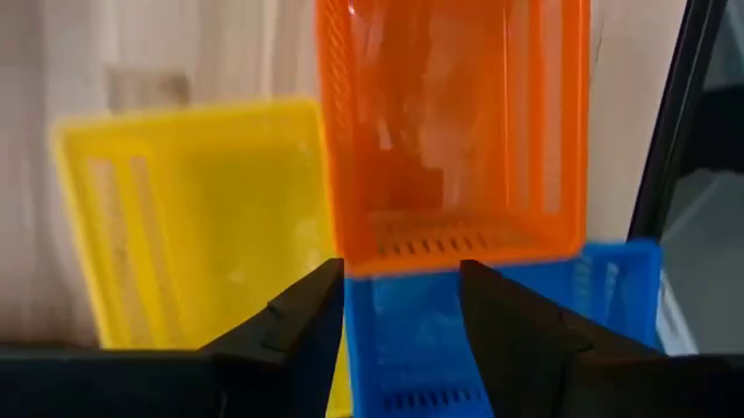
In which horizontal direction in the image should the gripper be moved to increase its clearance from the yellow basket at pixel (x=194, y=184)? right
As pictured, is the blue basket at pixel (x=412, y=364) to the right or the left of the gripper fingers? right
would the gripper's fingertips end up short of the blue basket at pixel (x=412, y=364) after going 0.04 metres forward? yep
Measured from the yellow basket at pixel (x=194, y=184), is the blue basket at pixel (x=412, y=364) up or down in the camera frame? down
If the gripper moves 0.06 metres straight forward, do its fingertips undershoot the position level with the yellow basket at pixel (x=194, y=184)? yep
